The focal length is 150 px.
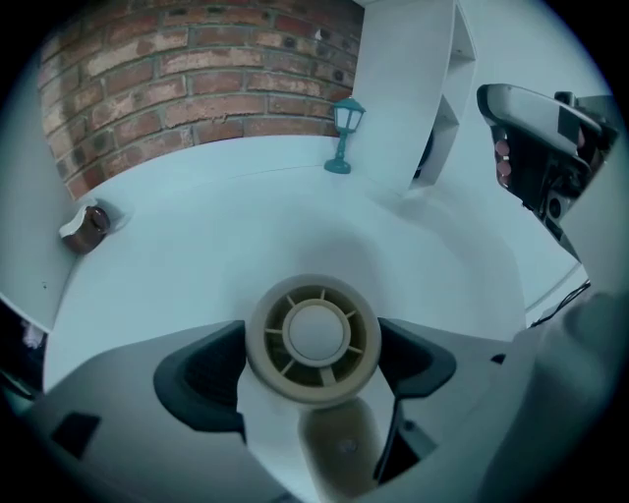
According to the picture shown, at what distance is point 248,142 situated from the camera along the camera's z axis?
271mm

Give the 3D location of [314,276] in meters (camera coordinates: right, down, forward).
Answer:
(0.000, 0.017, 0.093)

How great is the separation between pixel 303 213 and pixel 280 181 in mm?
127

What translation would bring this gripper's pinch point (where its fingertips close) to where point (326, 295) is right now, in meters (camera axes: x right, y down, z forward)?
(0.000, -0.025, -0.018)

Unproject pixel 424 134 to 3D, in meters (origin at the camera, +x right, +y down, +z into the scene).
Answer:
(0.229, -0.241, 0.219)

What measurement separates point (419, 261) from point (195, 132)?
0.526m

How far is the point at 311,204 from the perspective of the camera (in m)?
0.255

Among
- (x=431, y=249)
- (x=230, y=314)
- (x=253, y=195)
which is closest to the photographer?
(x=230, y=314)

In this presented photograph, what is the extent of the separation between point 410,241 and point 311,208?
17.7cm

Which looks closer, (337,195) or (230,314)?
(230,314)

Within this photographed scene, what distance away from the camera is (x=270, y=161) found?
324mm

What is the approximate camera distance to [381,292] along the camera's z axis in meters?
0.159

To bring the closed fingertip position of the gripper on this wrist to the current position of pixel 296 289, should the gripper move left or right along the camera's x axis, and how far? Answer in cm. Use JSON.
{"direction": "left", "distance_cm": 1.8}

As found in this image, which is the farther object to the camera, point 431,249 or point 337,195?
point 337,195

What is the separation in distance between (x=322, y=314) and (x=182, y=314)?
144 mm

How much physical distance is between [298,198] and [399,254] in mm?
195

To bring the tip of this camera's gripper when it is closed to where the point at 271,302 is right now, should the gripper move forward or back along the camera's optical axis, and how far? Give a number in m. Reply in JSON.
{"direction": "back", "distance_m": 0.027}

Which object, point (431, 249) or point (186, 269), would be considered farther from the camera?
point (431, 249)

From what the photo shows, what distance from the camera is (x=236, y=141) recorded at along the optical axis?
0.839ft

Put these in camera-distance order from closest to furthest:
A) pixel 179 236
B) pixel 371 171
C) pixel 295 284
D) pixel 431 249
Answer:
1. pixel 295 284
2. pixel 179 236
3. pixel 431 249
4. pixel 371 171

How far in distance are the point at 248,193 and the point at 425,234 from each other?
0.346 metres

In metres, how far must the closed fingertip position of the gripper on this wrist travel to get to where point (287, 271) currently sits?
0.073

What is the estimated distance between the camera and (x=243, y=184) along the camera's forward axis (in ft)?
0.926

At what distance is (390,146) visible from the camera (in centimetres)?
28.9

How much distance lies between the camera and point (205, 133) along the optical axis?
25.3cm

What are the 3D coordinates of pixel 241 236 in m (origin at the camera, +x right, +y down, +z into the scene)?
(-0.098, -0.019, 0.190)

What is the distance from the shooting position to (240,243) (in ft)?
0.598
